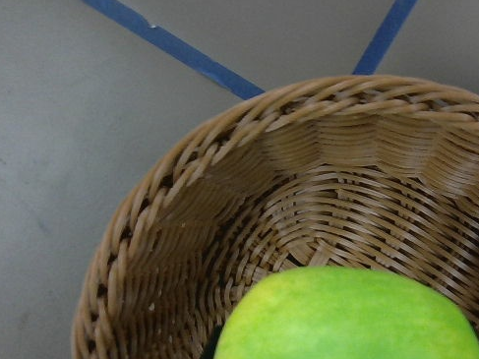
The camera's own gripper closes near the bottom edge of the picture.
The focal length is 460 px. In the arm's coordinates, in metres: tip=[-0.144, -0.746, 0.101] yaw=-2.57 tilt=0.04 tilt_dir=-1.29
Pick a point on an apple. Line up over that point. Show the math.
Apple: pixel (319, 340)
Where the gripper would land: (340, 343)
Error right in the picture ≈ -0.008 m
Error up in the picture ≈ 0.010 m
Picture right, in the arm's axes = (cos(yaw), sin(yaw)) = (cos(-2.57), sin(-2.57)) = (-0.841, -0.541)
Picture up, in the arm's axes = (-sin(yaw), cos(yaw)) = (0.541, -0.841)
Move = error right × picture right + error up × picture up = -0.008 × (-0.841, -0.541) + 0.010 × (0.541, -0.841) = (0.012, -0.004) m
New position = tip + move = (-0.144, -0.746) + (0.012, -0.004) = (-0.132, -0.750) m
Length of the move = √(0.012² + (-0.004)²) = 0.013 m
Lined up to begin with (within 0.02 m)? 0.013 < 0.02, so yes
